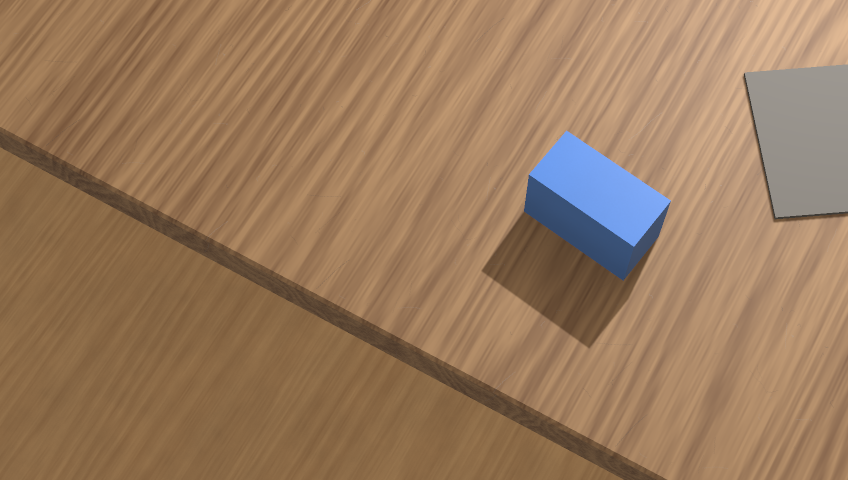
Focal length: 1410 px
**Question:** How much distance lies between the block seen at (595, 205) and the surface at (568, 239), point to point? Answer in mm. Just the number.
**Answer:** 41

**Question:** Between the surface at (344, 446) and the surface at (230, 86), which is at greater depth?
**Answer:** surface at (344, 446)

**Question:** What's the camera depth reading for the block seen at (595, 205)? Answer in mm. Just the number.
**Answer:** 708

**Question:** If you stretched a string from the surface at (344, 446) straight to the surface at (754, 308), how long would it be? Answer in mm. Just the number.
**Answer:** 675

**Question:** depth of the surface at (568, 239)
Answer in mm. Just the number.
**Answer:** 744

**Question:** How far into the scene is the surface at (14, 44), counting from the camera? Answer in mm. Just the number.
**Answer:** 800

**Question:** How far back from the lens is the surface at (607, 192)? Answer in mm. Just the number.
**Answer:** 711

